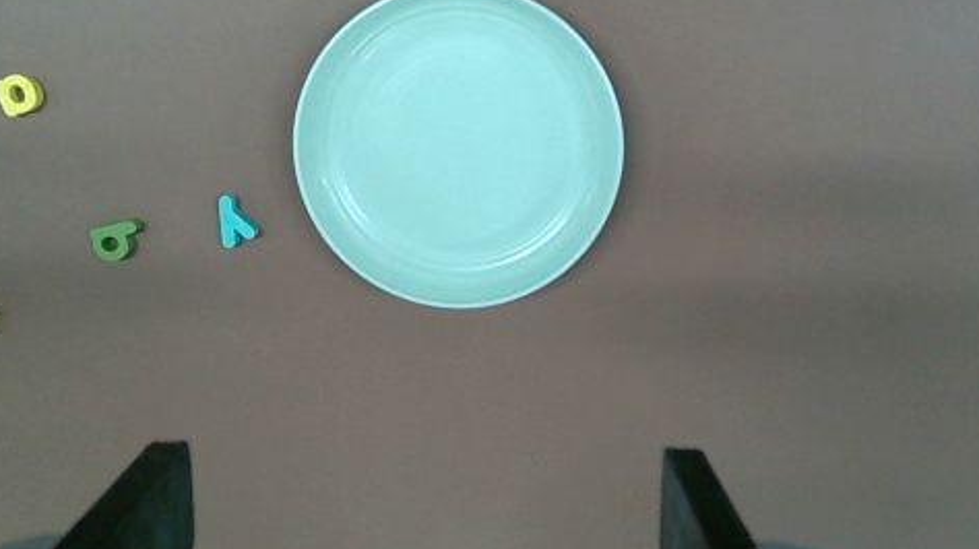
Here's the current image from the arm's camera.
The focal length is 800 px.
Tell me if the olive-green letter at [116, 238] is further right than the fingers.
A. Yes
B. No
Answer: B.
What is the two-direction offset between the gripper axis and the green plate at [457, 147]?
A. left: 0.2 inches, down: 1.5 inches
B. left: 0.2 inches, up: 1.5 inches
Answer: B.
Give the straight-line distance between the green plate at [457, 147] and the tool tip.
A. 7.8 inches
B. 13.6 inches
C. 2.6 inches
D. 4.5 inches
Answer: B.
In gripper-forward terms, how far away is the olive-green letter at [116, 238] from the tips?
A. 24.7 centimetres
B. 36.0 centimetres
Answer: B.
